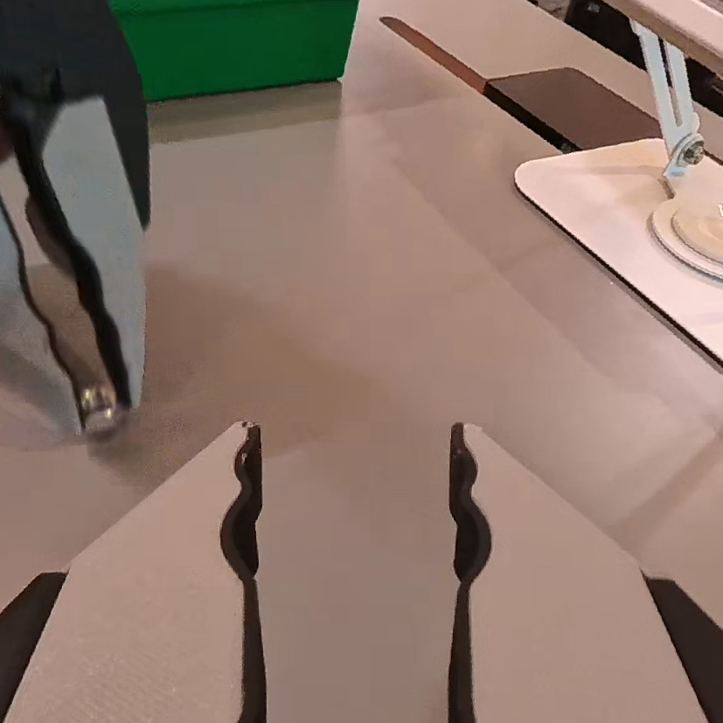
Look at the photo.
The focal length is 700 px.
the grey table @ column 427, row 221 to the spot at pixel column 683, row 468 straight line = 19.8 centimetres
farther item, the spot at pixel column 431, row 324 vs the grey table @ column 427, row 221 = the grey table @ column 427, row 221
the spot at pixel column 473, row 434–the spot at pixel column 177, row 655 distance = 6.9 centimetres
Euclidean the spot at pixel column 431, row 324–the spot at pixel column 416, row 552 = 13.2 centimetres
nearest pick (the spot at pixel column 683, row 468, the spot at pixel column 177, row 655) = the spot at pixel column 177, row 655
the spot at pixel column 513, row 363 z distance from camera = 33.9 centimetres
